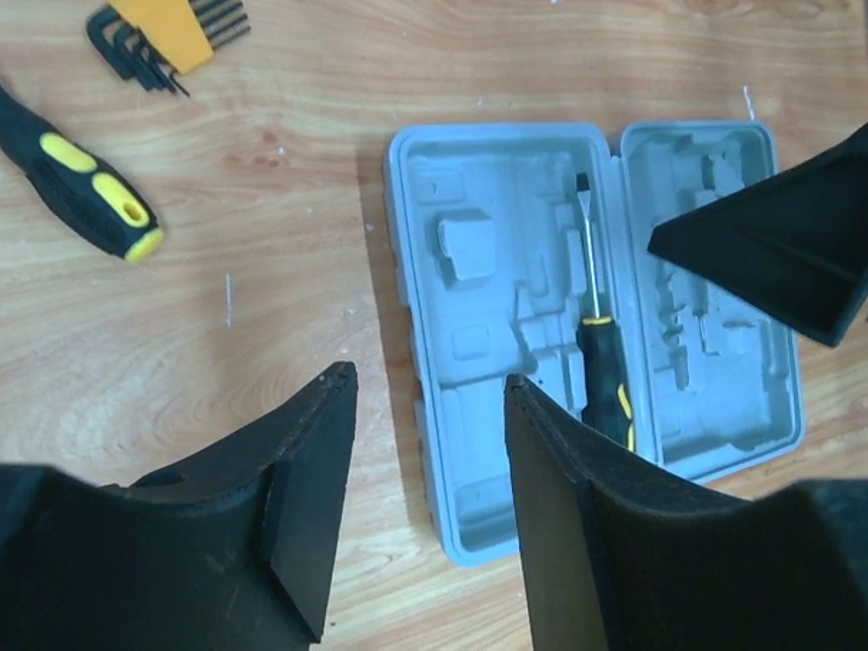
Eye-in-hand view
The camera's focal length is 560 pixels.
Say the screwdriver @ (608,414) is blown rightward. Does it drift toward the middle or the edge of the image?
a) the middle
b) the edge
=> b)
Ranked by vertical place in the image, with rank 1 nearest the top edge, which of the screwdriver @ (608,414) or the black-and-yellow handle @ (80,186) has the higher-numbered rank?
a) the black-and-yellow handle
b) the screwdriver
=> b)
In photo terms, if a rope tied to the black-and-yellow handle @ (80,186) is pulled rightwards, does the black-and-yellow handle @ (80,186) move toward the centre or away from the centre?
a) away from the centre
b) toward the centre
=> b)
